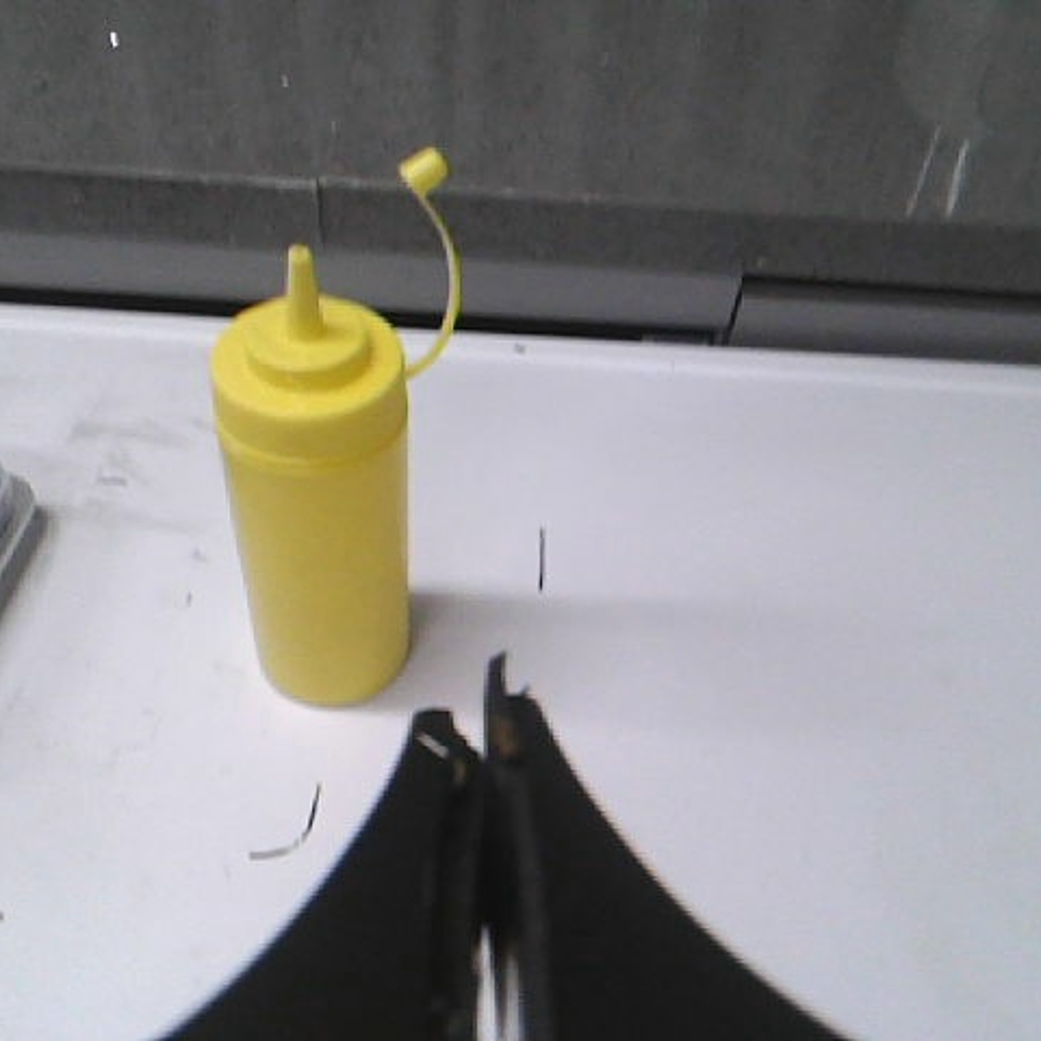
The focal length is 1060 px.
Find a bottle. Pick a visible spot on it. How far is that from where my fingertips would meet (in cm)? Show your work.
Where the fingertips would meet: pixel (487, 788), depth ≈ 11.7 cm
Bottle: pixel (309, 369), depth ≈ 31.1 cm
Forward = object depth - fingertip depth = 31.1 - 11.7 = 19.4 cm
Right of the fingertips ≈ -4.7 cm
Down from the fingertips ≈ -6.9 cm
Distance = √(forward² + right² + down²) = √(19.4² + (-4.7)² + (-6.9)²) = 21.1 cm
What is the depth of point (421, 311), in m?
0.599
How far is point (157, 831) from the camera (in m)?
0.391
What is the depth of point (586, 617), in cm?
46.5
